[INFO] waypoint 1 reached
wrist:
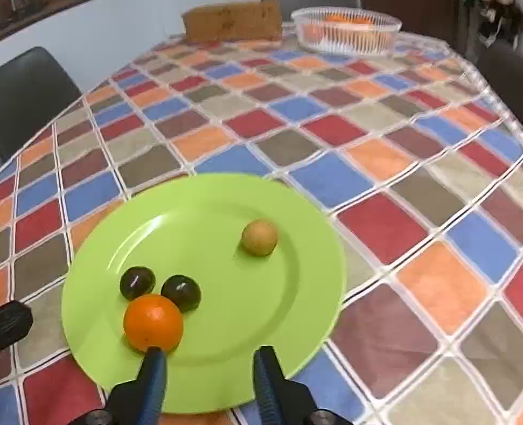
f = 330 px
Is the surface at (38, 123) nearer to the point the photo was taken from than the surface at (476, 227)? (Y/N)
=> N.
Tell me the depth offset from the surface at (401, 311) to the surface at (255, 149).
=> ~6.4 inches.
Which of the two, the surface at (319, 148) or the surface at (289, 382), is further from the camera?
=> The surface at (319, 148).
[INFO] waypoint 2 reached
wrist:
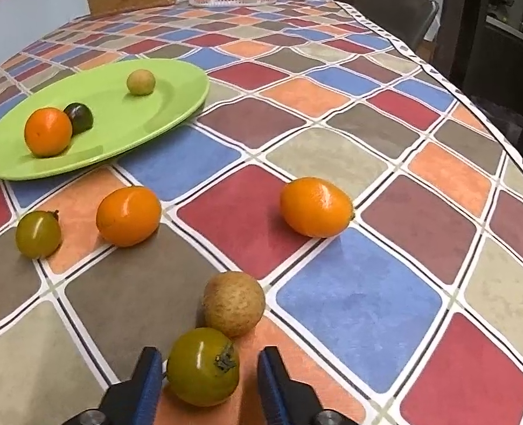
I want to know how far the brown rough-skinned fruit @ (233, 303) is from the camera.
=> ~4.7 inches.
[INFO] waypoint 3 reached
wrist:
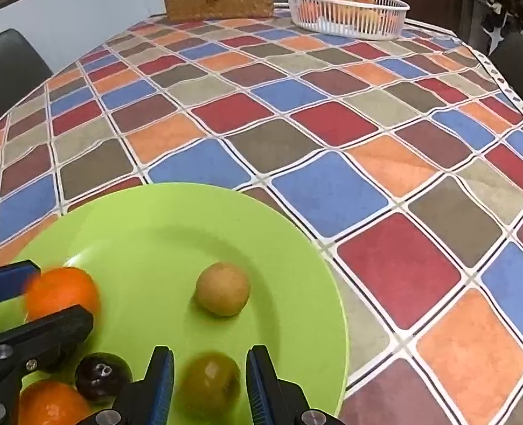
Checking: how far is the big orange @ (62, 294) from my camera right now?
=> ~5.1 inches.
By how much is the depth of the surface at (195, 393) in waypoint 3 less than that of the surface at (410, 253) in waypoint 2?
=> 2.1 inches.
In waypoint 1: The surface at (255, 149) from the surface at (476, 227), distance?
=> ~10.0 inches.
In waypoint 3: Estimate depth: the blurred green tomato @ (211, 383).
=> ~4.7 inches.
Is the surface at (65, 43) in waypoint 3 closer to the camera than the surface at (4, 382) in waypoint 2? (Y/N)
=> N.
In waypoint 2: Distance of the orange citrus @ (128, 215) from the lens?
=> ~5.9 inches.
